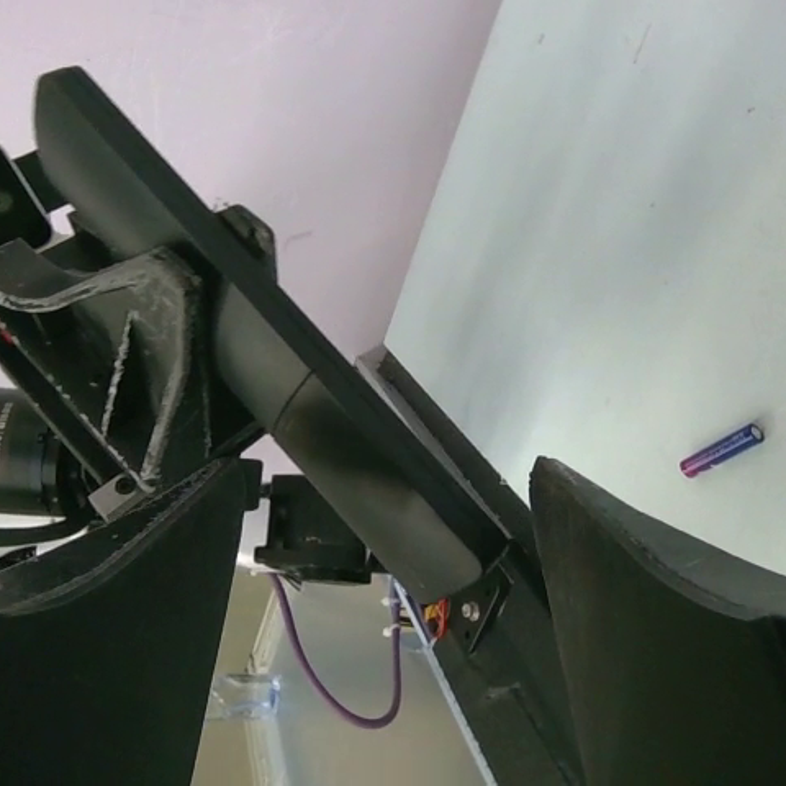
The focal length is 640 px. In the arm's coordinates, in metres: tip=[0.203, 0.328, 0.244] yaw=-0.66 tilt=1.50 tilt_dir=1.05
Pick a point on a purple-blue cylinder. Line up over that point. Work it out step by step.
Purple-blue cylinder: at (747, 438)
Where the gripper would land: (386, 469)
Gap right in the image ~ -0.044 m (measured in the arm's xy plane; from this camera angle, the point appears right of the landing spot)
Gap up in the image ~ 0.075 m
Image right, in the arm's axes = (cos(yaw), sin(yaw)) = (cos(-0.66), sin(-0.66)) = (0.790, -0.613)
Image up, in the arm's axes = (-sin(yaw), cos(yaw)) = (0.613, 0.790)
Move = gap right * image right + gap up * image up = -0.044 * (0.790, -0.613) + 0.075 * (0.613, 0.790) = (0.011, 0.086) m
Goal = tip + move = (0.203, 0.328) + (0.011, 0.086) = (0.214, 0.414) m
Length of the move = sqrt(0.011**2 + 0.086**2) = 0.087 m
Lined up before moving (within 0.02 m)? 0.087 >= 0.02, so no
